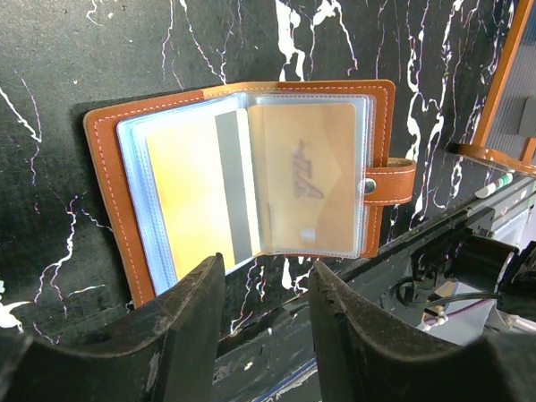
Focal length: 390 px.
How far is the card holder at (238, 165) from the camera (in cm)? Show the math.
True size ~ 13.9 cm
Edge pixels: (108, 209), (388, 150)
Size in the image = sqrt((388 - 108)**2 + (209 - 150)**2) = 286 px
Depth = focal length * true size / size in the image = 390 * 13.9 / 286 = 19.0 cm
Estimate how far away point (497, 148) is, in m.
0.427
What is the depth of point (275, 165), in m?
0.206
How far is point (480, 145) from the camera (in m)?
0.373
